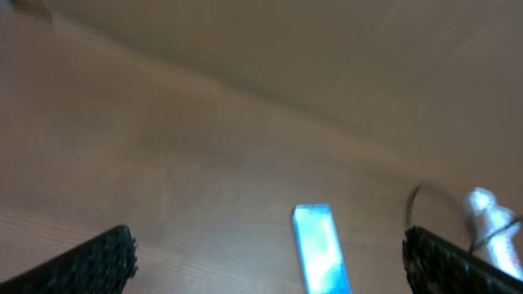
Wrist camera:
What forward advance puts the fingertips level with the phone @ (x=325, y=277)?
Looking down the gripper's axis, the fingertips are behind the phone @ (x=325, y=277) by 22.9 cm.

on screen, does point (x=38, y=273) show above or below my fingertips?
Point (x=38, y=273) appears below the fingertips in the photo.

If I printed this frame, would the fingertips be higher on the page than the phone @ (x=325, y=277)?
Yes.

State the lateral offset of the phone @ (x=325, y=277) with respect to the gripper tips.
Taken left-right from the claw, the phone @ (x=325, y=277) is located 10.6 cm right.

